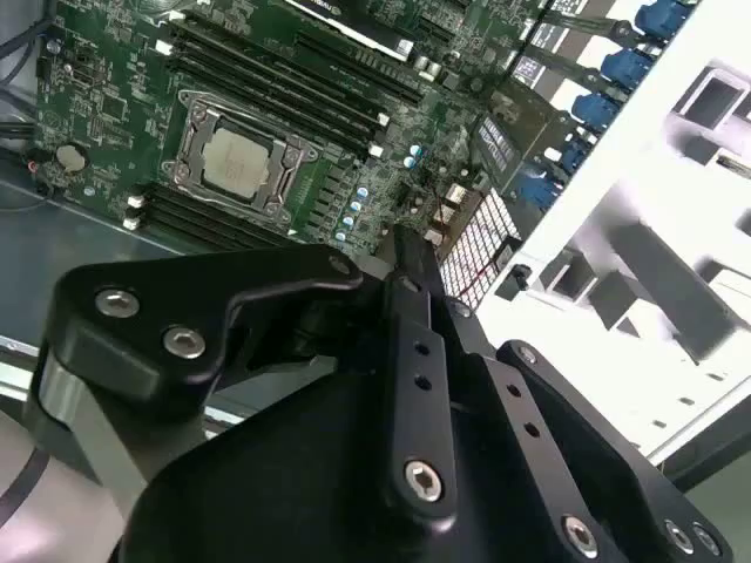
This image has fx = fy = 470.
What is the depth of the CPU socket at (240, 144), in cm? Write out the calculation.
Physical size ≈ 7.5 cm
Endpoints: (217, 203), (253, 112)
Size in pixels = sqrt((253 - 217)^2 + (203 - 112)^2) = 98 px
Depth = focal length * physical size / size in pixels = 470 * 7.5 / 98 = 36.0 cm
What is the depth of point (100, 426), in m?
0.068
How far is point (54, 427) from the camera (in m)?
0.078
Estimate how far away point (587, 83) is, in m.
0.203
